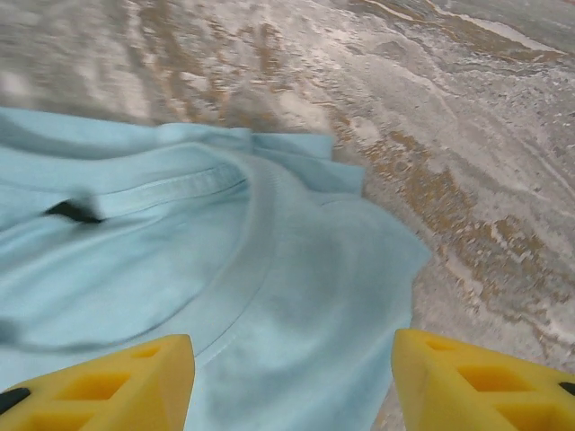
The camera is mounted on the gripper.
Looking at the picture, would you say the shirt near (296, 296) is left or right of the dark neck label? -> right
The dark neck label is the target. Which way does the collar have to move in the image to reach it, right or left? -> left
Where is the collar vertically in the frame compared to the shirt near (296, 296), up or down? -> up
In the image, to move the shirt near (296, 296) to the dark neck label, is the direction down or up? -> up
